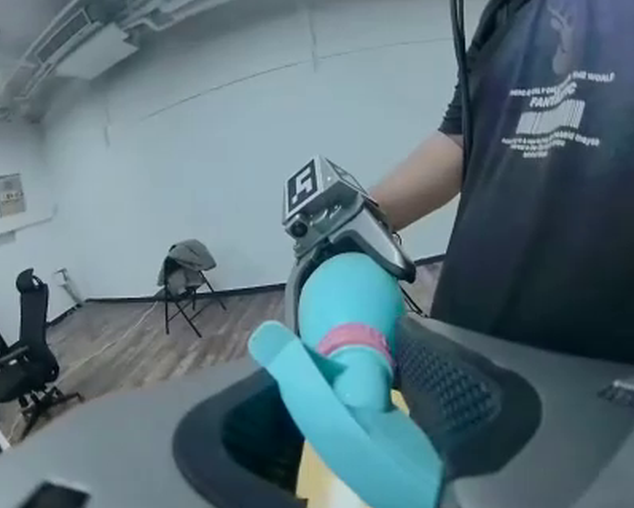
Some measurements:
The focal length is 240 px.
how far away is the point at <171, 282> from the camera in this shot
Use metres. approx. 2.288 metres
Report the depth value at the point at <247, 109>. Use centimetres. approx. 226.9 centimetres
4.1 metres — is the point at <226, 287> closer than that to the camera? yes
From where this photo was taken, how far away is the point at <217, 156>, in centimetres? approx. 251.7 centimetres
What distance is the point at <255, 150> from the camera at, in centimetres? approx. 243.9 centimetres
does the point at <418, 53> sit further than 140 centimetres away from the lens yes
